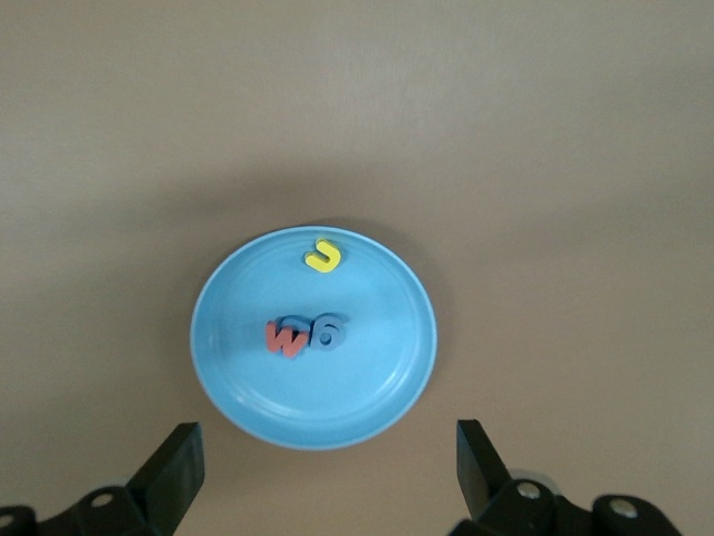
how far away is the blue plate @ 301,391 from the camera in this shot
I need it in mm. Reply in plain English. From the viewpoint of this photo, the blue plate @ 301,391 is 383mm away.
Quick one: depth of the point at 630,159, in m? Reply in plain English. Seen from the camera, the point at 630,159 lies at a depth of 0.34m.
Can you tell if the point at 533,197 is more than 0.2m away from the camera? yes
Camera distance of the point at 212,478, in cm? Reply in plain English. From the viewpoint of this photo, the point at 212,478 is 41cm away.
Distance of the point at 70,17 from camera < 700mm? yes
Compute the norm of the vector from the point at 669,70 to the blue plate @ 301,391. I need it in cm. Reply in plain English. Measured in 3D, the distance from the point at 669,70 to the blue plate @ 301,391 is 39cm.
